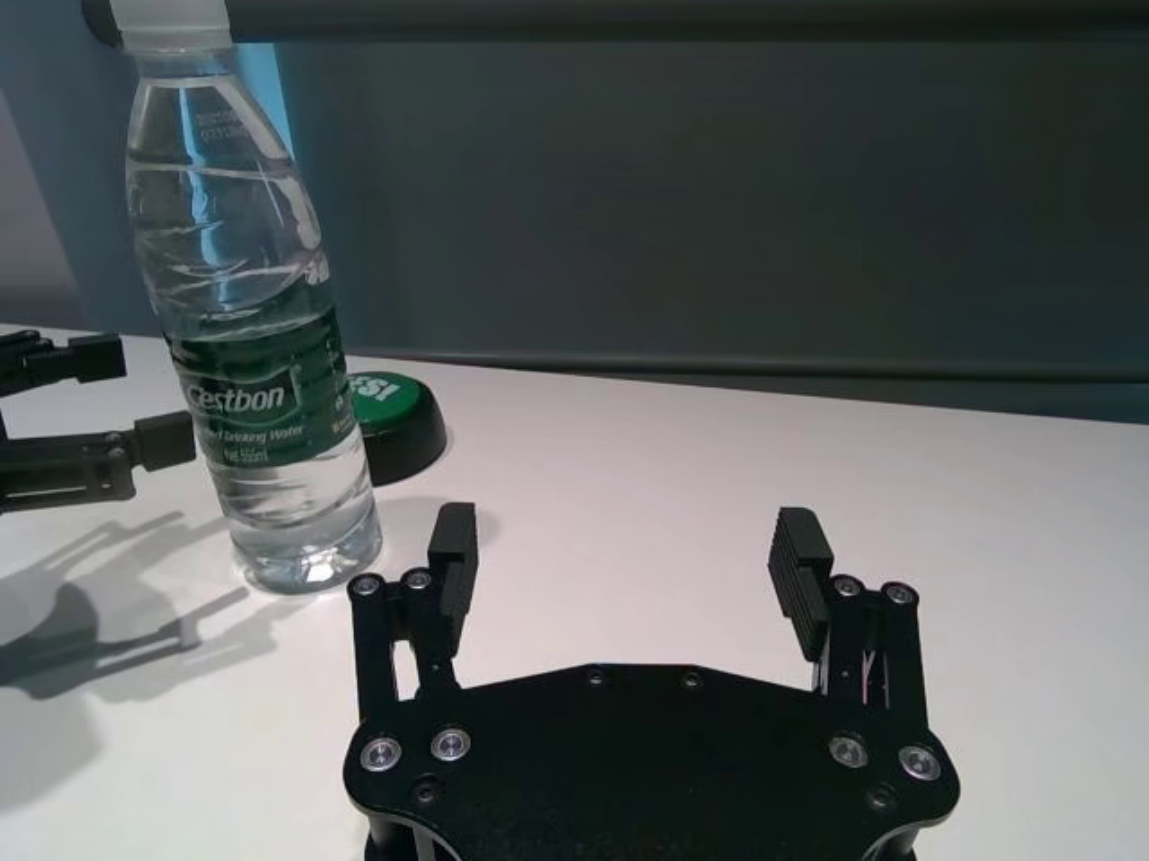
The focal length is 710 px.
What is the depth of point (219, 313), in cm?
26.0
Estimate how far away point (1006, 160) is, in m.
0.54
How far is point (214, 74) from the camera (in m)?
0.23
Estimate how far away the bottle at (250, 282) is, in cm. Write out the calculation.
True size ≈ 6.5 cm
Opposite edges: (157, 314), (326, 258)
Size in pixels = √((326 − 157)² + (314 − 258)²) = 178 px
Distance = focal length × true size ÷ size in pixels = 710 × 6.5 ÷ 178 = 25.9 cm
